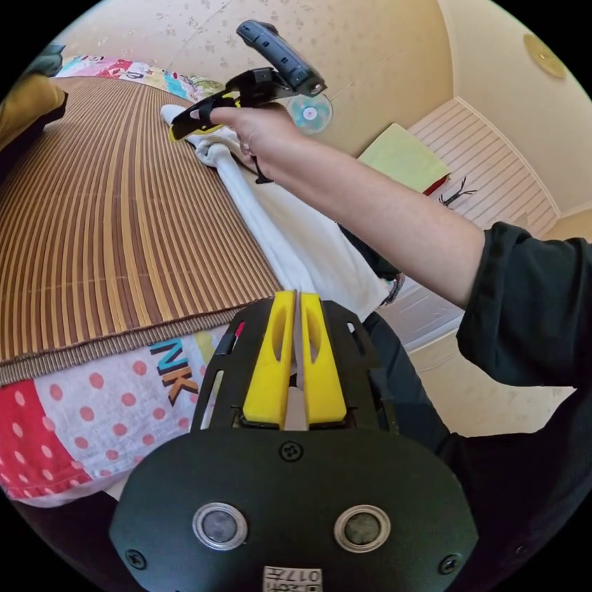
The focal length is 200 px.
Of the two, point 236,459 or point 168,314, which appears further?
point 168,314

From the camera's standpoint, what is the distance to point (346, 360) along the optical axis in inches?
3.11

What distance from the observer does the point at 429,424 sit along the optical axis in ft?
1.16

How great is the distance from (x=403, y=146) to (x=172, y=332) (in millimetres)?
3128

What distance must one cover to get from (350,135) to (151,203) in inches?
109.15

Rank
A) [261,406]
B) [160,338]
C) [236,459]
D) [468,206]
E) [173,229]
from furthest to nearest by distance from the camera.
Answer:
[468,206] → [173,229] → [160,338] → [261,406] → [236,459]

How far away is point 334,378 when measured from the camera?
72 mm

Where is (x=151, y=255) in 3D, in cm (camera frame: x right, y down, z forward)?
(-14.5, -4.0, 16.6)

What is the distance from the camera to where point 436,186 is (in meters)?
1.98

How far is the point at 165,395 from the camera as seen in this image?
126 millimetres

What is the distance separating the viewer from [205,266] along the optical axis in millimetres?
208

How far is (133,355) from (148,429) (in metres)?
0.06

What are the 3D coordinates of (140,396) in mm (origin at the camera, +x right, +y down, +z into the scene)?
(-117, 75, 110)

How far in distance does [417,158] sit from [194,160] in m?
2.84

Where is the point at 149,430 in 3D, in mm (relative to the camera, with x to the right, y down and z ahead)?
(-116, 105, 108)

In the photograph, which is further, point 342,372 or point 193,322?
point 193,322

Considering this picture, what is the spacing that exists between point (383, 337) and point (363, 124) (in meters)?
2.75

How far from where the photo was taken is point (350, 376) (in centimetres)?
7.3

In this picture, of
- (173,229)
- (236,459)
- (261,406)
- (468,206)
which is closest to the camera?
(236,459)

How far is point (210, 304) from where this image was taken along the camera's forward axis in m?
0.19

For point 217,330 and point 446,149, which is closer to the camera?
point 217,330

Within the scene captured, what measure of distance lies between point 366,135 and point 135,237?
3052 millimetres

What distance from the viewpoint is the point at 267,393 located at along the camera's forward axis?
6.7 centimetres
